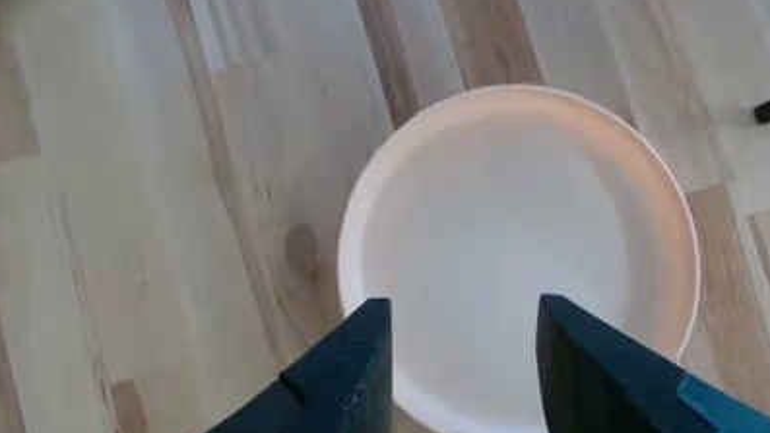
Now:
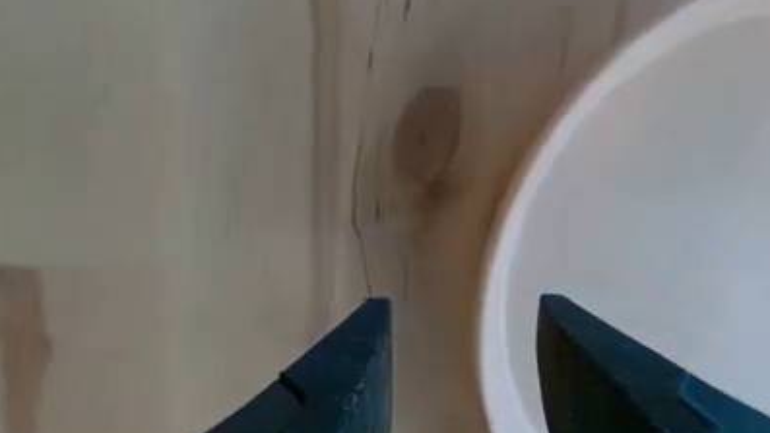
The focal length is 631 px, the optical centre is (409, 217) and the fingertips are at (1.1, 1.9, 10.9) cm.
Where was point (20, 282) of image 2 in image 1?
[126, 390]
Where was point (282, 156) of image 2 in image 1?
[234, 282]
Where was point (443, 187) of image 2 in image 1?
[317, 271]
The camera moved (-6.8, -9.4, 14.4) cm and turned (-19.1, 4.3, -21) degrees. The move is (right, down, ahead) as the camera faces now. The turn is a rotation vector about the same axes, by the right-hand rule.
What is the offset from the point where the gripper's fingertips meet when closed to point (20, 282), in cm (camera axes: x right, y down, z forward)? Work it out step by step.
Same point in image 1: (126, 390)
Lens distortion: small
Corrected for the turn = (126, 390) rotated by (19.1, -4.3, 21) degrees = (64, 58)
Shift in y = 58 - 282 = -224 px
Pixels from centre = 58 - 217 = -159 px
Depth = (focal length * move down - pixels from centre * move ahead) / shift = (631 * (-9.4) - (-159) * 14.4) / (-224) = (-5931.4 - (-2289.6)) / (-224) = -3641.8 / (-224) = 16.3 cm
Right of the camera = (x - centre x) * depth / focal length = (20 - 409) * 16.3 / 631 = -10.0 cm
Down from the camera = (y - centre y) * depth / focal length = (282 - 217) * 16.3 / 631 = 1.7 cm
From the fingertips = (right, down, depth) - fingertips = (-10.0, 1.7, 16.3) - (1.1, 1.9, 10.9) = (-11.1, -0.2, 5.4) cm
Would the fingertips close on that exact spot? no
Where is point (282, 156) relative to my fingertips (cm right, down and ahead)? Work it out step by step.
Same point in image 1: (234, 282)
Lens distortion: small
Corrected for the turn = (234, 282) rotated by (19.1, -4.3, 21) degrees = (202, -9)
Shift in y = -9 - 156 = -165 px
Pixels from centre = -9 - 217 = -226 px
Depth = (focal length * move down - pixels from centre * move ahead) / shift = (631 * (-9.4) - (-226) * 14.4) / (-165) = (-5931.4 - (-3254.4)) / (-165) = -2677 / (-165) = 16.2 cm
Right of the camera = (x - centre x) * depth / focal length = (282 - 409) * 16.2 / 631 = -3.3 cm
Down from the camera = (y - centre y) * depth / focal length = (156 - 217) * 16.2 / 631 = -1.6 cm
From the fingertips = (right, down, depth) - fingertips = (-3.3, -1.6, 16.2) - (1.1, 1.9, 10.9) = (-4.4, -3.5, 5.3) cm
Would the fingertips close on that exact spot? no
